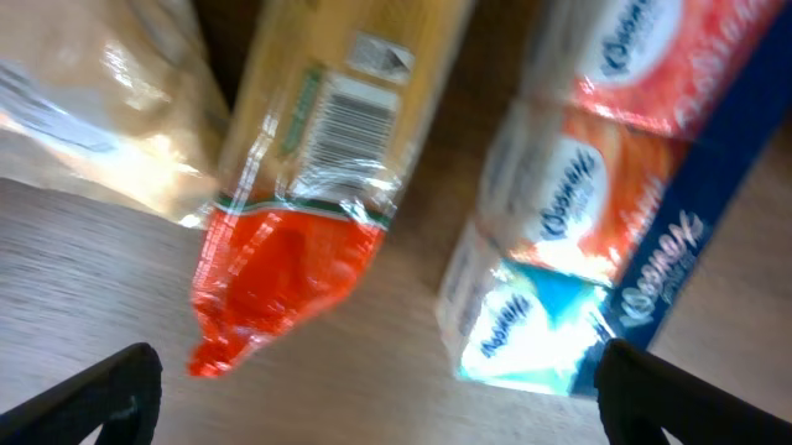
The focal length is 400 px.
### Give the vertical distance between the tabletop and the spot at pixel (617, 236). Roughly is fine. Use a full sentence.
The spot at pixel (617, 236) is 6 centimetres above the tabletop.

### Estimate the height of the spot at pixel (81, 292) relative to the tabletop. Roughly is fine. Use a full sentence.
The spot at pixel (81, 292) is 0 centimetres above the tabletop.

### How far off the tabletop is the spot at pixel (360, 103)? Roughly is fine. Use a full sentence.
Measured up from the tabletop, the spot at pixel (360, 103) is at 4 centimetres.

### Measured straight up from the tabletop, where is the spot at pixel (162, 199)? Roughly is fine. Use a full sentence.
Relative to the tabletop, the height of the spot at pixel (162, 199) is 2 centimetres.

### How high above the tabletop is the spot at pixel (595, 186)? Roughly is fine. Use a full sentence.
Relative to the tabletop, the height of the spot at pixel (595, 186) is 6 centimetres.

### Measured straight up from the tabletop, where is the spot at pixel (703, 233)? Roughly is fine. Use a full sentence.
The spot at pixel (703, 233) is 6 centimetres above the tabletop.

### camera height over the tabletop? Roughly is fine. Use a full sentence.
The lens's height over the tabletop is 18 centimetres.

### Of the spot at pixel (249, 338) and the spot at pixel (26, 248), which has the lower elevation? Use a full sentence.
The one that's lower is the spot at pixel (26, 248).

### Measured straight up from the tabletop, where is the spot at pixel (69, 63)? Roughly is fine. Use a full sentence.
Relative to the tabletop, the height of the spot at pixel (69, 63) is 4 centimetres.

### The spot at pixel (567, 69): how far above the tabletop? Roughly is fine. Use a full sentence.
Measured up from the tabletop, the spot at pixel (567, 69) is at 5 centimetres.

